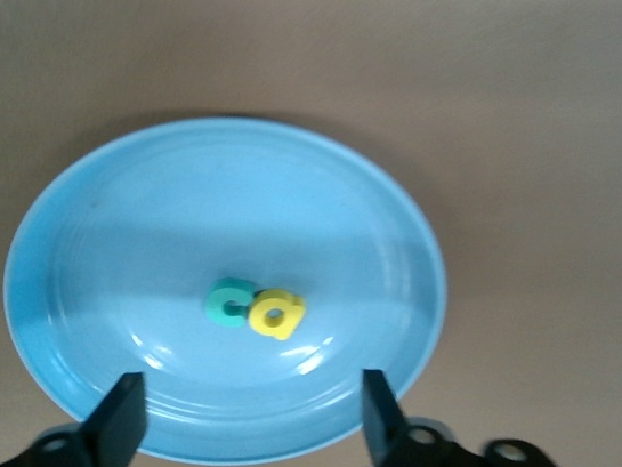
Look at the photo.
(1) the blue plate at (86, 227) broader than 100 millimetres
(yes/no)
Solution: Yes
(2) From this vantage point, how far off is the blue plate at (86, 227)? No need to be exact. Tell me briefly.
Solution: Approximately 193 millimetres.
